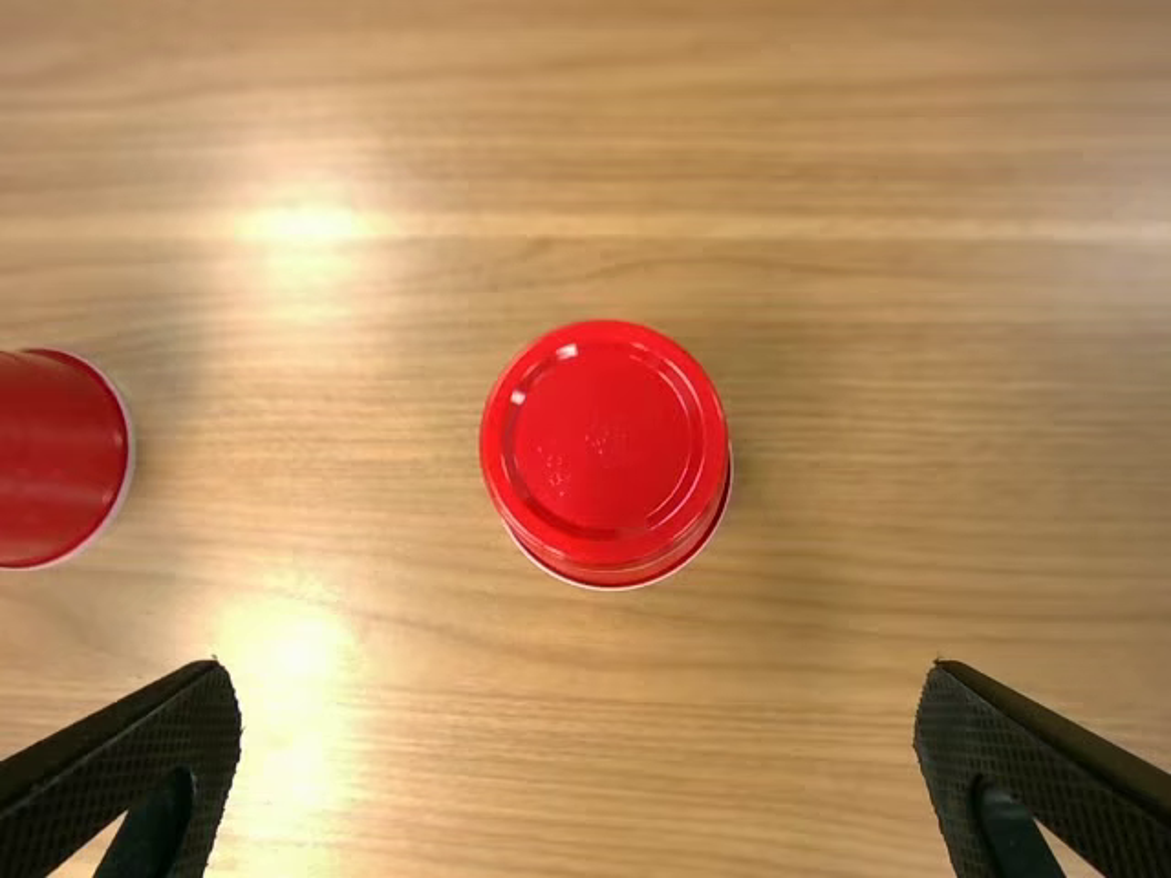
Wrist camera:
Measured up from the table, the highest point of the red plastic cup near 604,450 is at 11 centimetres.
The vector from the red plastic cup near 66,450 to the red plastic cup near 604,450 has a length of 23 centimetres.
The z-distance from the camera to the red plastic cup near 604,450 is 18 centimetres.
